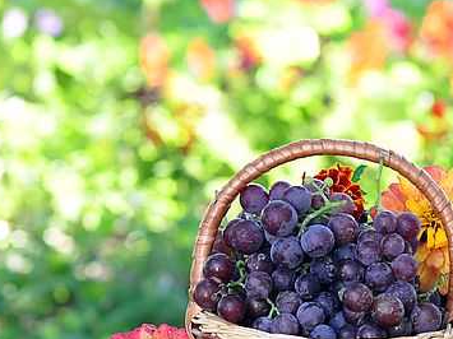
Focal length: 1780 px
The depth at the bunch of purple grape located at x=318, y=266 is 117 cm.
